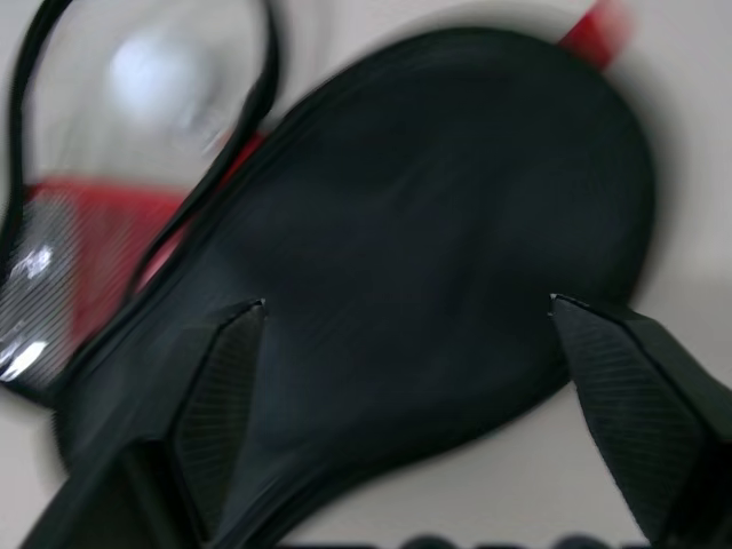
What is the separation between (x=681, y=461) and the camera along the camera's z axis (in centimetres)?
6.3

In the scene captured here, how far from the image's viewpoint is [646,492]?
7.0 centimetres

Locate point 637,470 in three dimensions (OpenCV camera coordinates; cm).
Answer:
(4.5, 3.2, 7.2)

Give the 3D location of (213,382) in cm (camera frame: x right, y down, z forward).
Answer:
(-2.3, 1.7, 7.1)

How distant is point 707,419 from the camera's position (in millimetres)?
60

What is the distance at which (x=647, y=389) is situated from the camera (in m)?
0.070

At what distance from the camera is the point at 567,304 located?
0.318ft

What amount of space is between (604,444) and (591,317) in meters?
0.023

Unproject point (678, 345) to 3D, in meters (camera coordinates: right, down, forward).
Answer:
(0.052, 0.012, 0.073)

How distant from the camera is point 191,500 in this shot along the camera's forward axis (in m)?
0.064

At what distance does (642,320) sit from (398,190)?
0.086 m

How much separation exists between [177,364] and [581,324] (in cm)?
7.6

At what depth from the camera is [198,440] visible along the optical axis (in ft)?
0.215

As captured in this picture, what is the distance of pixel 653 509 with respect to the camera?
0.224 ft

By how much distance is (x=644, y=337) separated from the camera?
75 millimetres

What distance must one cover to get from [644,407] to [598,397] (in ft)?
0.045
